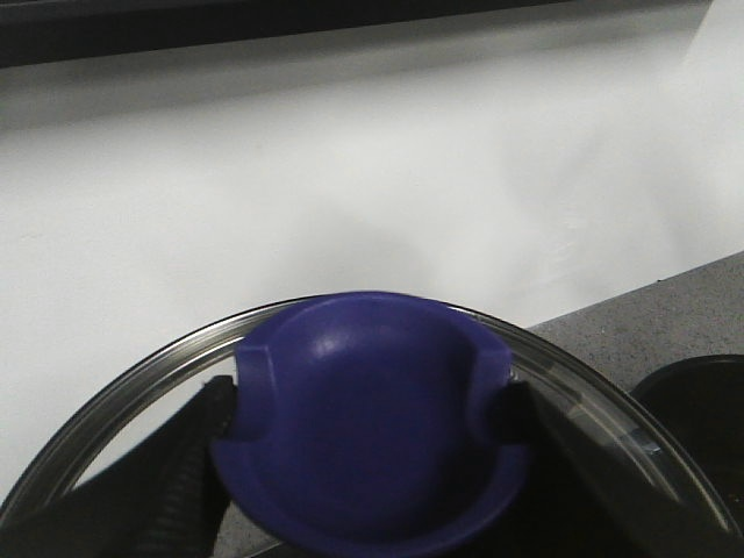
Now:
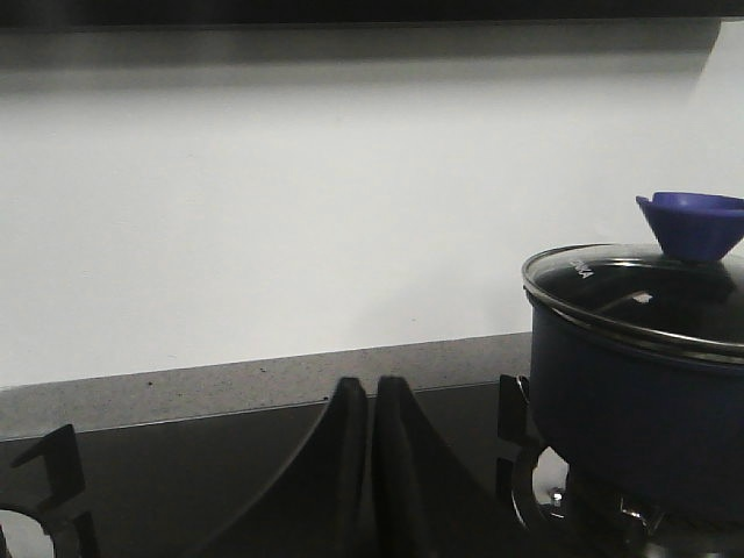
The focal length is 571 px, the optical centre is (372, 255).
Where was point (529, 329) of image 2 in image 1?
hidden
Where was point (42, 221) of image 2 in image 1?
out of view
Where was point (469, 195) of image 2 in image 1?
[440, 212]
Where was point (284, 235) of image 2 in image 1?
[205, 307]
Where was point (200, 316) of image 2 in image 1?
hidden
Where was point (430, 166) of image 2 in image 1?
[394, 186]
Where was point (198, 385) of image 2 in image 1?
hidden
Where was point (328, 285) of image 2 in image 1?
hidden
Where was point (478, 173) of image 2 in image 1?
[451, 185]
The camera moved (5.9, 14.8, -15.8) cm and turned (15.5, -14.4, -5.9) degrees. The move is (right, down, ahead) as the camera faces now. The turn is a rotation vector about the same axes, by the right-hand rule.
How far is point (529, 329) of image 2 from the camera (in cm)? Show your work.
In image 1: hidden, so can't triangulate
Estimated depth: about 60.7 cm
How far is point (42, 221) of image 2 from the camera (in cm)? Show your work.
In image 1: out of view, so can't triangulate
Estimated depth: about 48.8 cm
